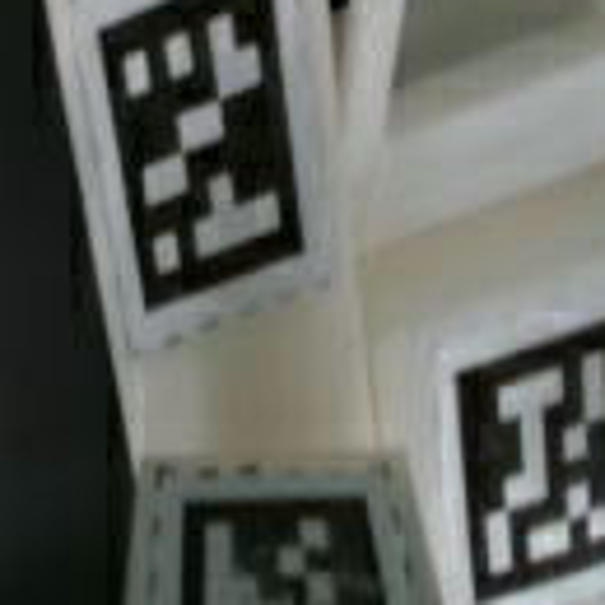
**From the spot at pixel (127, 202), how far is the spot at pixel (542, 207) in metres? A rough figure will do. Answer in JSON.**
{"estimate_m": 0.05}

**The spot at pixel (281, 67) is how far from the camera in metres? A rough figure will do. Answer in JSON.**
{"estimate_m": 0.08}

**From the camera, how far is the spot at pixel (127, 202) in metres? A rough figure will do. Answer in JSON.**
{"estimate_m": 0.08}

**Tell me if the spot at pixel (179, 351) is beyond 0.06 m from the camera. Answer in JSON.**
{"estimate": true}

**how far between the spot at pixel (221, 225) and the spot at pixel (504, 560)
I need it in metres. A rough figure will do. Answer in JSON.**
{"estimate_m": 0.05}

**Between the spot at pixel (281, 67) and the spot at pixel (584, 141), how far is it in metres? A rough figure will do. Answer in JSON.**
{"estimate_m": 0.04}

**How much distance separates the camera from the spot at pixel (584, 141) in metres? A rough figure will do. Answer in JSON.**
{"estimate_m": 0.10}

